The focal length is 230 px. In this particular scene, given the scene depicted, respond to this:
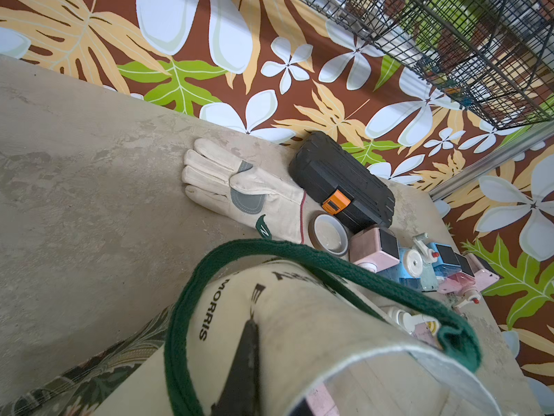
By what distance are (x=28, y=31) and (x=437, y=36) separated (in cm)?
67.0

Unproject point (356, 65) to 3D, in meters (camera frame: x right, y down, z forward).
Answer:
(0.151, -0.255, 0.455)

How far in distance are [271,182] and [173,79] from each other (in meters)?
0.255

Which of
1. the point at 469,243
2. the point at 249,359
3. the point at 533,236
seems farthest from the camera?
the point at 469,243

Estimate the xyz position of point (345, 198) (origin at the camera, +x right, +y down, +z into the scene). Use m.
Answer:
(0.137, -0.019, 0.483)

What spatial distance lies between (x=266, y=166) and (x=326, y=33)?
9.58 inches

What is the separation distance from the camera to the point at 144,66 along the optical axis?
391 mm

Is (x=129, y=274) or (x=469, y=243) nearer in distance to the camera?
(x=129, y=274)

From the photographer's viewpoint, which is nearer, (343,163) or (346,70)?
(346,70)

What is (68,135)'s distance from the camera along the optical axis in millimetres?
322

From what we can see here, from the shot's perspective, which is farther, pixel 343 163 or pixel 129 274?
pixel 343 163

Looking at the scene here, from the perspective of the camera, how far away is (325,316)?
82 mm

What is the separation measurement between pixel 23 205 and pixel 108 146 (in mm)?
131

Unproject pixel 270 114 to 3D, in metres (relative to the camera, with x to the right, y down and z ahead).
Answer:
(-0.015, -0.193, 0.515)

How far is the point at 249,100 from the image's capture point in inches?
18.79

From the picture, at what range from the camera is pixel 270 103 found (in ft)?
1.612

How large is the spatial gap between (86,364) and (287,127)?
50.9 centimetres

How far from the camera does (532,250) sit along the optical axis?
668 mm

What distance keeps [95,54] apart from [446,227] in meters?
1.053

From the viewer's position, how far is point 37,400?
185 millimetres

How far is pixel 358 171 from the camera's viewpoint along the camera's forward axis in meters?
0.542

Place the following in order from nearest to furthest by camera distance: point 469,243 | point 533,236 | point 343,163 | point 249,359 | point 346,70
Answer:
point 249,359 → point 346,70 → point 343,163 → point 533,236 → point 469,243

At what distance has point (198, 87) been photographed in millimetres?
438
